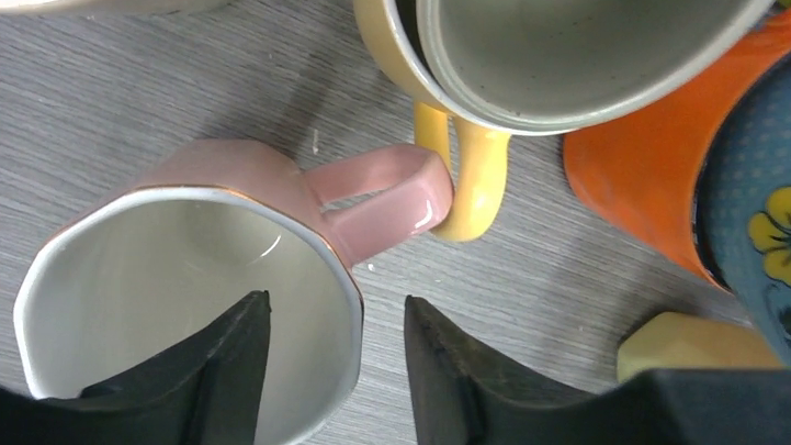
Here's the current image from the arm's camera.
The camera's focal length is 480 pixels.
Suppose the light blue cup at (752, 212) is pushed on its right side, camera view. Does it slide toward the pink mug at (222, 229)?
yes
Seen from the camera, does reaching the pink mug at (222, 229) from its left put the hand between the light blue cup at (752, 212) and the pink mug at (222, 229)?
no
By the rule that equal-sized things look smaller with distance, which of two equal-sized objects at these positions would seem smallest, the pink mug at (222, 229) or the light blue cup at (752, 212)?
the pink mug
